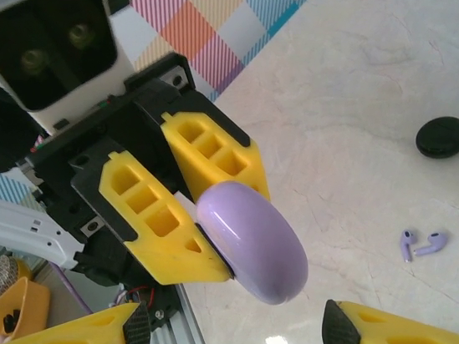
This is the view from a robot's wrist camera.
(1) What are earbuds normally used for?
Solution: They are worn in the ears to listen to audio.
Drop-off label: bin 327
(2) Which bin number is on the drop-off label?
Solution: The drop-off label says bin 327.
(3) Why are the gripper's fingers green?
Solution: They're yellow, not green.
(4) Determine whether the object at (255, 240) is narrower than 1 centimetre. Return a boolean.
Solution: False
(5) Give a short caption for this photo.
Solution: A robot gripper with yellow fingers holds a smooth purple object above a pale marbled surface.
